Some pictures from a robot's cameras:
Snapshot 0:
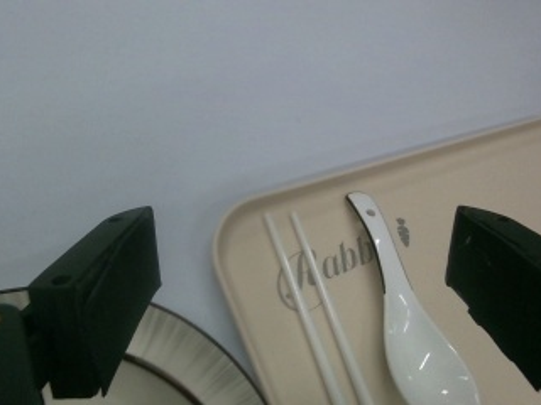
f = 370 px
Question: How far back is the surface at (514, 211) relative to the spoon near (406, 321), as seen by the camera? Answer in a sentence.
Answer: The surface at (514, 211) is farther by 8.1 cm.

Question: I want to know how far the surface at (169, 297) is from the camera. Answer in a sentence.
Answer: I'd say 18.0 cm.

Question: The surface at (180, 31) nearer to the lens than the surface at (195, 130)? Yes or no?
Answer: No.

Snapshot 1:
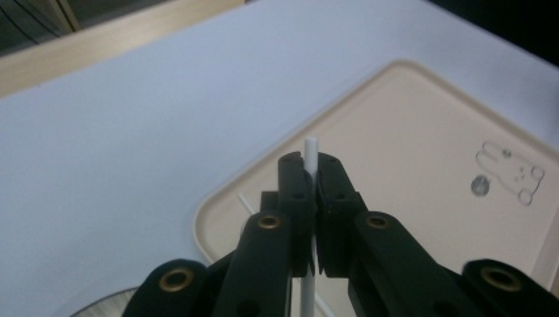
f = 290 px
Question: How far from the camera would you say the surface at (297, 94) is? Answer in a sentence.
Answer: That's 36.3 cm.

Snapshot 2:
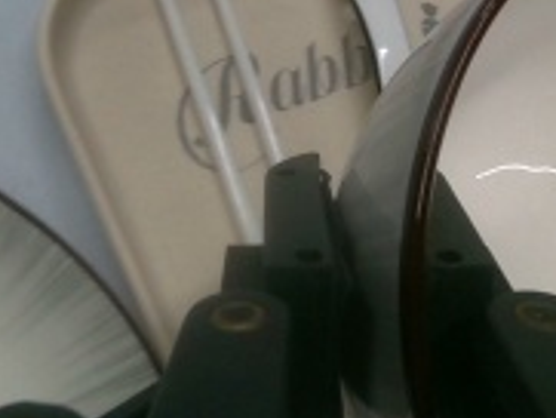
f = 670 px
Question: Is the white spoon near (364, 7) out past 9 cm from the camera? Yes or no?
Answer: Yes.

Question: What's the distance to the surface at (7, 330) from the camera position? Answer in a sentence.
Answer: The surface at (7, 330) sits about 14.4 cm away.

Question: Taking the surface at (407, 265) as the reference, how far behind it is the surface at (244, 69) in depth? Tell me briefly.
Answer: 11.3 cm, approximately.

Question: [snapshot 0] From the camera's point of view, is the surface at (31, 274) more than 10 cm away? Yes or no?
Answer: Yes.

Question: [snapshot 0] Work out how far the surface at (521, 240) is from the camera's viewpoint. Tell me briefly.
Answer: 7.9 cm, roughly.

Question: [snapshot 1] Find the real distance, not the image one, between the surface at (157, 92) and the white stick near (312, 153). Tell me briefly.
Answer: Looks like 29.5 cm.

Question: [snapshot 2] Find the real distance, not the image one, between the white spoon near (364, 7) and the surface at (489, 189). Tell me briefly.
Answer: 7.4 cm or so.

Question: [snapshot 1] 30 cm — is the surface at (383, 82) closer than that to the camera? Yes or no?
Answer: No.

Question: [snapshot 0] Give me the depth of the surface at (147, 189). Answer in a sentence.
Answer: I'd say 20.4 cm.

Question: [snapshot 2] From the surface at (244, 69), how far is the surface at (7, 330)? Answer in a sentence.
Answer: I'd say 9.3 cm.

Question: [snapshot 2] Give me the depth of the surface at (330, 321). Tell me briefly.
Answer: 7.9 cm or so.

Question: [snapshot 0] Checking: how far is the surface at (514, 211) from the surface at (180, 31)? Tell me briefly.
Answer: About 28.7 cm, straight-line.

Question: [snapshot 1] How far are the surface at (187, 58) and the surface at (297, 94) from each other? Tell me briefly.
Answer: Straight line: 15.2 cm.

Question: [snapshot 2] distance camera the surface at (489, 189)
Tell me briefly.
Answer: 15.4 cm from the camera.

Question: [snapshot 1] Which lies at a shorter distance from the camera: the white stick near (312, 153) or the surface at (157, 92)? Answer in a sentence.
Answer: The nearer one is the white stick near (312, 153).

